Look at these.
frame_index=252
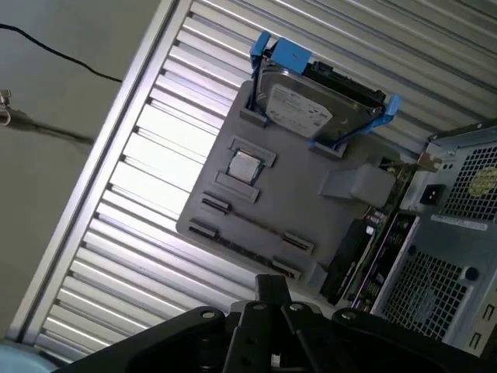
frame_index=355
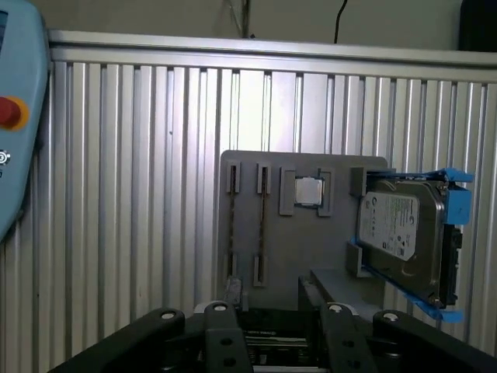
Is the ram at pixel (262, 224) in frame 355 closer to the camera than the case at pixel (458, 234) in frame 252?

no

